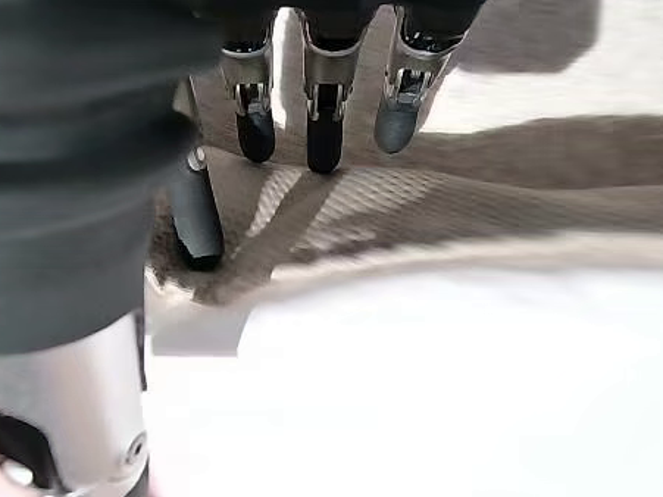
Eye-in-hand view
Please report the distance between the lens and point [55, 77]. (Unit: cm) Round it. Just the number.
5

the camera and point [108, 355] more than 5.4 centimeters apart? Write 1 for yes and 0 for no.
1

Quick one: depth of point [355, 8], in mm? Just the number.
88

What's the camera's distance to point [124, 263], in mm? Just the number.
67

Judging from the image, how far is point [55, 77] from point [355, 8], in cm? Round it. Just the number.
6

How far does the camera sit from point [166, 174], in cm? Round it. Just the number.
6

